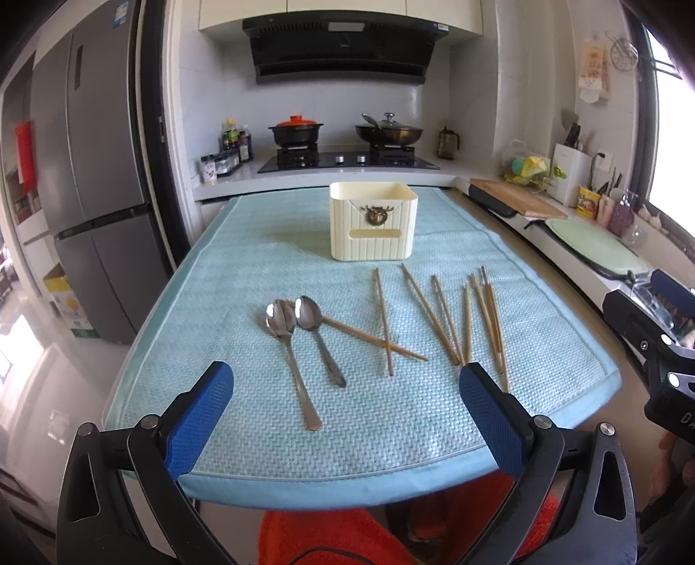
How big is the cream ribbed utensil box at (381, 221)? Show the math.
True size ~ 15.8 cm
Opposite edges: (330, 221), (415, 221)
Size in the image = 415 - 330 = 85 px
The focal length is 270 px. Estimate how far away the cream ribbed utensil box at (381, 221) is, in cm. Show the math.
Distance from the camera = focal length * true size / size in the image = 270 * 15.8 / 85 = 50.2 cm
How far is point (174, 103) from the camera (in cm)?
61.6
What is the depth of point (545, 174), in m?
0.81
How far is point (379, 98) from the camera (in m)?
1.21
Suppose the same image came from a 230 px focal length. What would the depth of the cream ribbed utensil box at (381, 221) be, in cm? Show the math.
Distance from the camera = focal length * true size / size in the image = 230 * 15.8 / 85 = 42.8 cm
